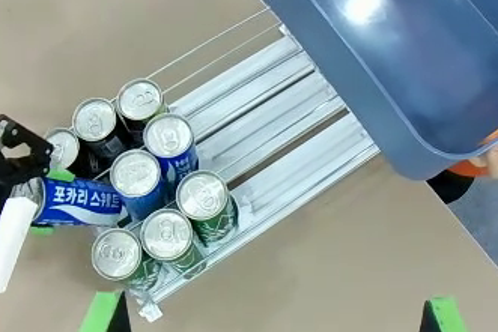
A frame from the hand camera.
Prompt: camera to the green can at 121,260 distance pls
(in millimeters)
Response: 510 millimeters or so.

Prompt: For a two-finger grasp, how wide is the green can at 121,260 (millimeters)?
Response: Roughly 46 millimeters.

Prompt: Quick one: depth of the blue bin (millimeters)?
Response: Somewhere near 535 millimeters.

